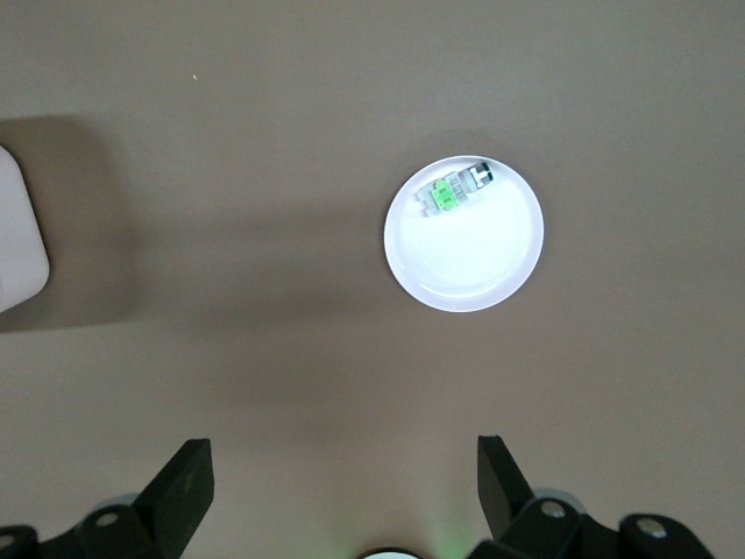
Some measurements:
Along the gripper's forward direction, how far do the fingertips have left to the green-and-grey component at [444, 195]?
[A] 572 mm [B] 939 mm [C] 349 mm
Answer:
C
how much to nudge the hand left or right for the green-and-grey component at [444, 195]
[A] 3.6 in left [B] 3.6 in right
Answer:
B
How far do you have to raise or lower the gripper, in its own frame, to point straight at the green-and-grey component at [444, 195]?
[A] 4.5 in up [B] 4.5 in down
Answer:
A
